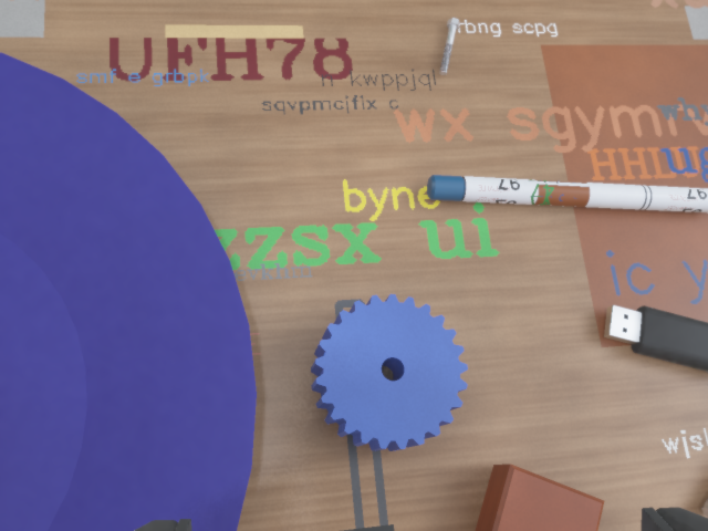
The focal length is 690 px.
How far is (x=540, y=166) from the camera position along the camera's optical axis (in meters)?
0.283

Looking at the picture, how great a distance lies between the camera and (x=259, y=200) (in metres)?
0.260

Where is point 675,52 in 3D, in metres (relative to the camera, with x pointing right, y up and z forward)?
(0.144, 0.095, 0.310)

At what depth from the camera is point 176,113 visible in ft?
0.872

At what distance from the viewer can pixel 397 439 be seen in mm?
224

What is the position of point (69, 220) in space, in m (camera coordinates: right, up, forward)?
(-0.098, 0.015, 0.238)

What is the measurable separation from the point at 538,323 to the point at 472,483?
0.065 meters

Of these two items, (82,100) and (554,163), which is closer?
(82,100)

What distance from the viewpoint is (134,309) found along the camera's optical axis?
231 mm

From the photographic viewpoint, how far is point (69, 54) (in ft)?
0.873

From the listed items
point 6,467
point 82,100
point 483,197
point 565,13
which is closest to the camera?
point 6,467

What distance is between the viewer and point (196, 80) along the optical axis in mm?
271

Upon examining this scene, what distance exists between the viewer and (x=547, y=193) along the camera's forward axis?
0.882ft

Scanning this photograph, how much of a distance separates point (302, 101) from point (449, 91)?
0.202ft

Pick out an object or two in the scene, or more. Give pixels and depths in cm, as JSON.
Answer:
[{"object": "USB stick", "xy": [660, 334], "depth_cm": 25.8}, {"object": "gear", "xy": [408, 361], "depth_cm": 23.2}, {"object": "pen", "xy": [566, 194], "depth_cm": 27.0}, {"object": "bolt", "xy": [453, 28], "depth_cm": 29.2}]

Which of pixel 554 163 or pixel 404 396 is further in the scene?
pixel 554 163

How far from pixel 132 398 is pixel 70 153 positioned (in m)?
0.087
